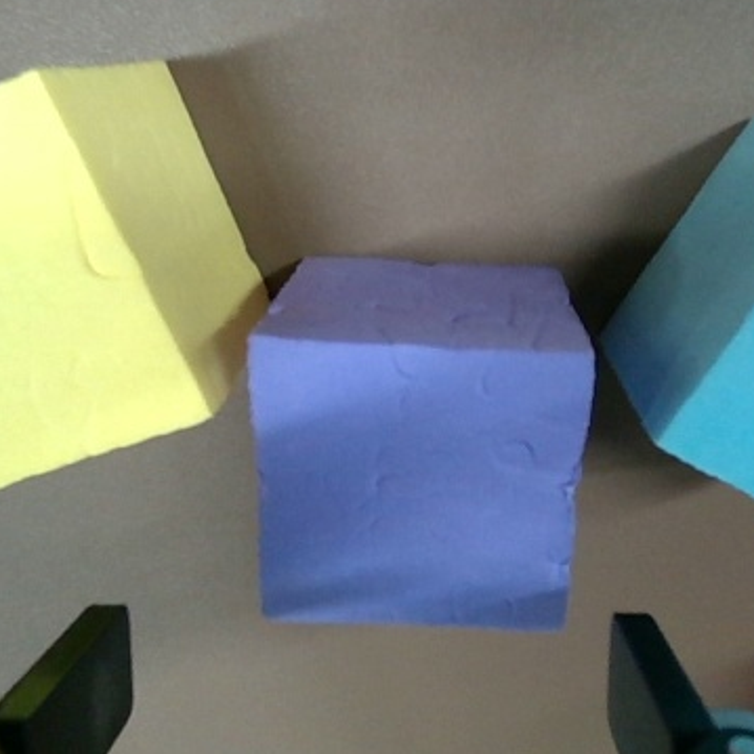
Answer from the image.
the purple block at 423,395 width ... 58 mm
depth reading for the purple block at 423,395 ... 141 mm
